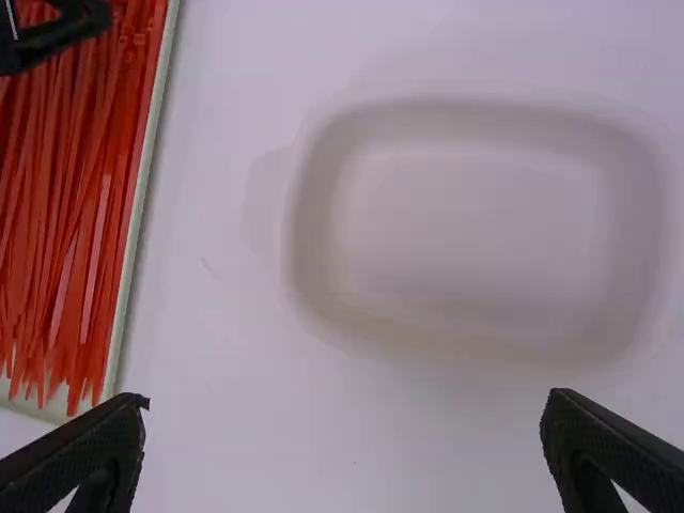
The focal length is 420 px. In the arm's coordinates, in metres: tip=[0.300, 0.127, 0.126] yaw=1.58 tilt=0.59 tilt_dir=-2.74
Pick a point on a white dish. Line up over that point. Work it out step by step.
White dish: pixel (470, 236)
Where the gripper would land: (414, 341)
Offset right in the image ≈ 0.035 m
Offset up in the image ≈ 0.062 m
Image right, in the arm's axes = (cos(yaw), sin(yaw)) = (cos(1.58), sin(1.58)) = (-0.009, 1.000)
Image up, in the arm's axes = (-sin(yaw), cos(yaw)) = (-1.000, -0.009)
Move = offset right × image right + offset up × image up = 0.035 × (-0.009, 1.000) + 0.062 × (-1.000, -0.009) = (-0.062, 0.034) m
Goal = tip + move = (0.300, 0.127) + (-0.062, 0.034) = (0.238, 0.161) m
Length of the move = √((-0.062)² + 0.034²) = 0.071 m
Lined up already (within 0.02 m)? 0.071 ≥ 0.02, so no
